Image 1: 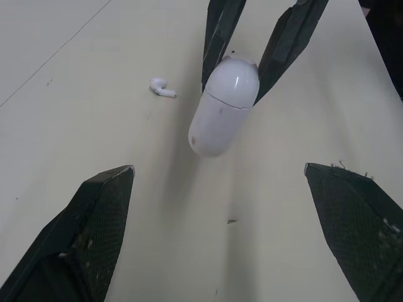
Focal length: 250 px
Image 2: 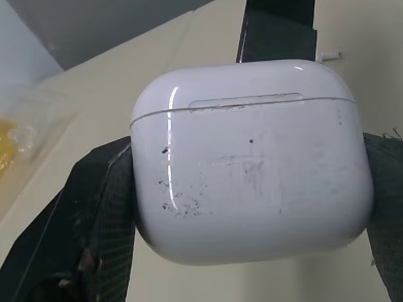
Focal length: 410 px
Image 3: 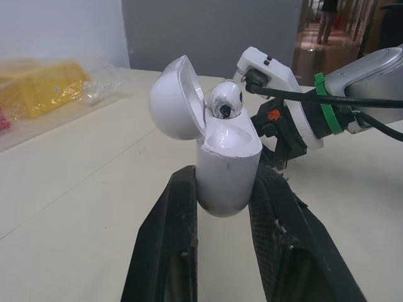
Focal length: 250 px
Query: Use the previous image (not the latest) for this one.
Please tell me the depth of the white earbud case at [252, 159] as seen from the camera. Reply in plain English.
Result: Maybe 3.2 in.
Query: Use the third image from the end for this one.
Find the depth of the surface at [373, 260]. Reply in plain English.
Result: Estimated at 2.5 in.
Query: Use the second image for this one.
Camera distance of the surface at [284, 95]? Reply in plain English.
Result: Roughly 3.4 in from the viewpoint.
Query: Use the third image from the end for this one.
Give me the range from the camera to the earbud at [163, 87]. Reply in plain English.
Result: Estimated at 10.2 in.
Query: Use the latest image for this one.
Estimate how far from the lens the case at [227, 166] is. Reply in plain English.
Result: Looks like 2.8 in.
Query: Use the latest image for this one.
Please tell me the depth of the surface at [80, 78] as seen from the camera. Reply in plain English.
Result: Roughly 19.2 in.
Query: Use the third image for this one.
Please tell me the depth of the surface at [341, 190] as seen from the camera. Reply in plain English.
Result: That's 9.9 in.
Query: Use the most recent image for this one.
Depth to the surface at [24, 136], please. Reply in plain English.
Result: Maybe 15.1 in.
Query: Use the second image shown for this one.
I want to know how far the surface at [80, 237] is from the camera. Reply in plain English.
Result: I'd estimate 2.6 in.
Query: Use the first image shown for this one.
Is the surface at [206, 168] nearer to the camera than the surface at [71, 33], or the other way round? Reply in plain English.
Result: Going with the surface at [206, 168].
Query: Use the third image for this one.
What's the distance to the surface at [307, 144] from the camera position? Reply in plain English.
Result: Roughly 8.9 in.
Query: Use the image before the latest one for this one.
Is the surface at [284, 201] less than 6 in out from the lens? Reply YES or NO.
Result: YES
